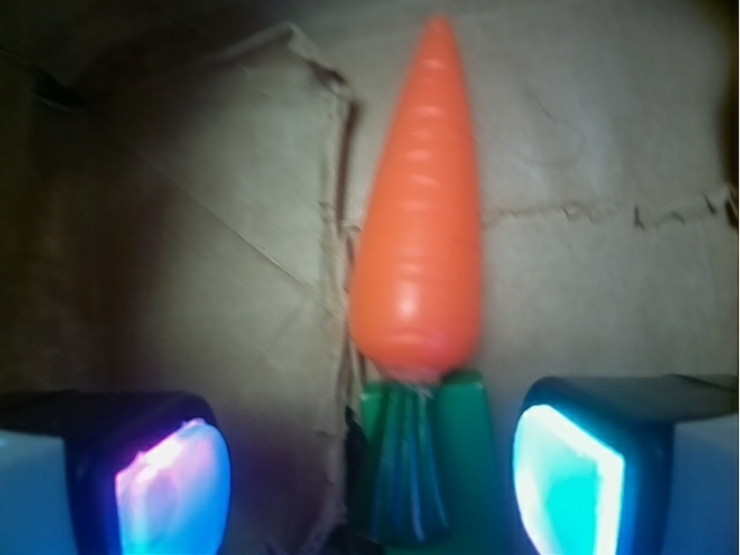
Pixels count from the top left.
is the carrot located at column 417, row 278 over 1.2 cm wide
(yes/no)
Answer:
yes
From where this photo was taken, how far away is the carrot located at column 417, row 278 in centimetres?
Answer:
8 cm
